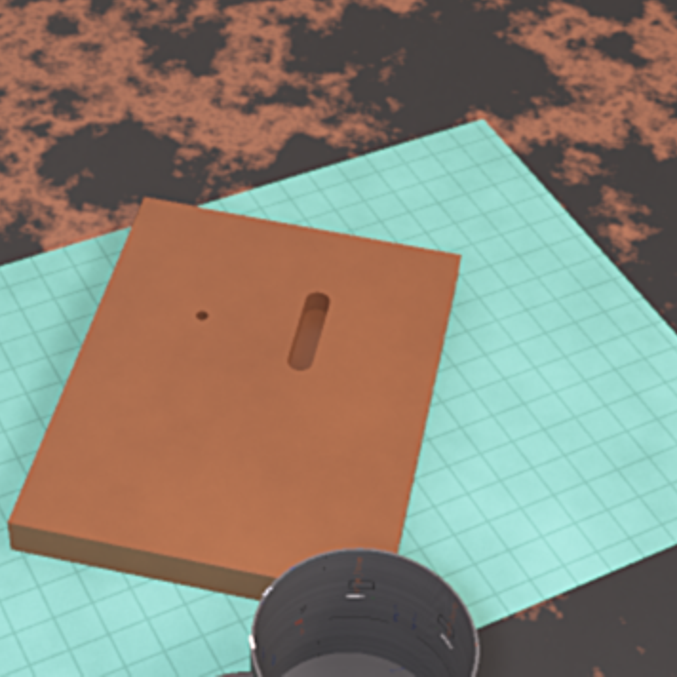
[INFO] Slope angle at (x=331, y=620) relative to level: 88°
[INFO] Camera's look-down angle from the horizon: 46°
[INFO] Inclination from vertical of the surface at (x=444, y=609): 2°
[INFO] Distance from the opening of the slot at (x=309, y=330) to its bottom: 1.2 cm
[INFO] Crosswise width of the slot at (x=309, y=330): 1.2 cm
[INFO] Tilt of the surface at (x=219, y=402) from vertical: 90°
